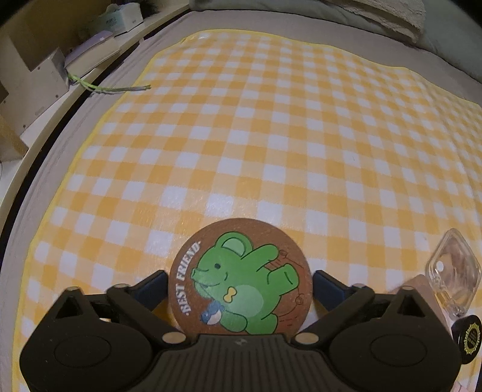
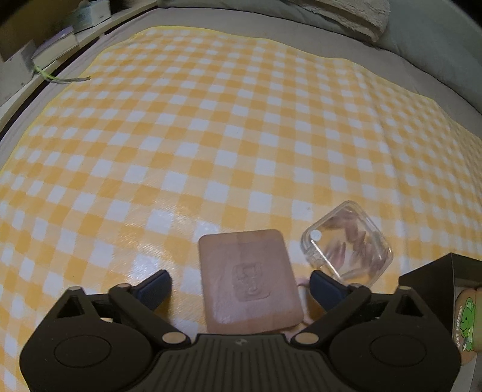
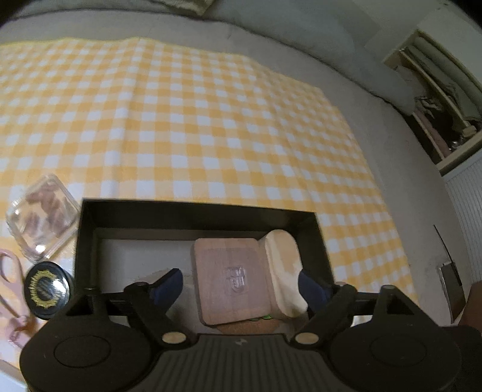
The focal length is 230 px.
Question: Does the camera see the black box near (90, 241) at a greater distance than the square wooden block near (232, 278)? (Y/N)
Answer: N

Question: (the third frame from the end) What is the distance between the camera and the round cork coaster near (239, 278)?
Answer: 10.7 cm

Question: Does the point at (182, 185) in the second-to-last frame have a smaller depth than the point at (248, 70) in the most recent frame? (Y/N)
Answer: Y

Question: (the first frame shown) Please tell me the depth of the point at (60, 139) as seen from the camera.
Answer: 20.0 cm

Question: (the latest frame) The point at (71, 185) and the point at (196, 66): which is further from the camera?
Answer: the point at (196, 66)

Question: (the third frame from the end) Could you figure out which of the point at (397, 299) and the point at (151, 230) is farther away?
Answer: the point at (151, 230)

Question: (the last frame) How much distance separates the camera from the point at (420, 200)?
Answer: 54.5 cm

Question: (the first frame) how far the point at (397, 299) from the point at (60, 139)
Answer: 34.3 cm

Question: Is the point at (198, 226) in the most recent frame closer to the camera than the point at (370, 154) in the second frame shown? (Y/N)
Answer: Y

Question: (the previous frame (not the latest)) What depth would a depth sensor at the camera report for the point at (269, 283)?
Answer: 14.0 cm

